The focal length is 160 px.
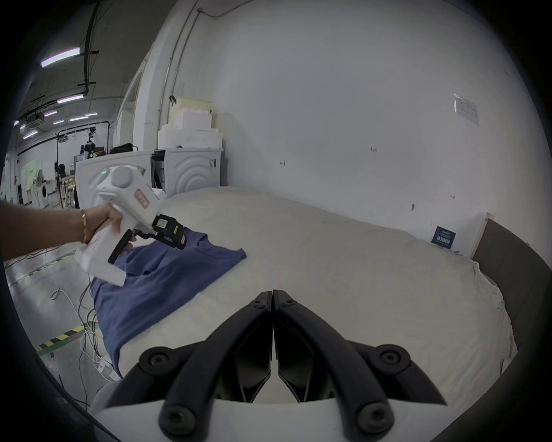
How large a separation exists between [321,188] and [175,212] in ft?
3.060

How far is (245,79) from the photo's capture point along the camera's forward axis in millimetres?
1140

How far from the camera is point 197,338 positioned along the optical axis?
9.05 inches

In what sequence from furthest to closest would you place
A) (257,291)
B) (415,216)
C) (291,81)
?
(291,81) → (415,216) → (257,291)

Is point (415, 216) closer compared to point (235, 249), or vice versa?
point (235, 249)

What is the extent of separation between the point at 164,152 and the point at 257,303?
127.7 cm

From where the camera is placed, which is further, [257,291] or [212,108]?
[212,108]

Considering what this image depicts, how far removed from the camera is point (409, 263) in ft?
1.655

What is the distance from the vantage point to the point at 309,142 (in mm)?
1053

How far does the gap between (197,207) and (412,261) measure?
1080 mm

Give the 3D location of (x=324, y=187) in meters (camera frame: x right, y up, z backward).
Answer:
(0.337, 0.234, -1.091)

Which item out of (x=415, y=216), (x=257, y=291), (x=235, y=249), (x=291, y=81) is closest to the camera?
(x=257, y=291)

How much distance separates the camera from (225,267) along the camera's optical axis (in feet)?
1.395

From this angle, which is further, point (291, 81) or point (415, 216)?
point (291, 81)

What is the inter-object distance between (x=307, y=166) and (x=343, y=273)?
0.862m

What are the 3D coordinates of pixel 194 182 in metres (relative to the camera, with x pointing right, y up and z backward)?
(-0.674, 0.325, -1.216)

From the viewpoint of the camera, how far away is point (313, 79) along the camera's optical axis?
87.1 cm

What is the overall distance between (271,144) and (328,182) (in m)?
0.548

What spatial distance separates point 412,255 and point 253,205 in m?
0.870

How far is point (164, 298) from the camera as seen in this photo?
0.903 feet

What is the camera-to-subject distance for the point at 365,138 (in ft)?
2.785

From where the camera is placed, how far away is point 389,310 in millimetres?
311

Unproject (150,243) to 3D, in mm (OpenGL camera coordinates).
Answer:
(-448, -77, -468)
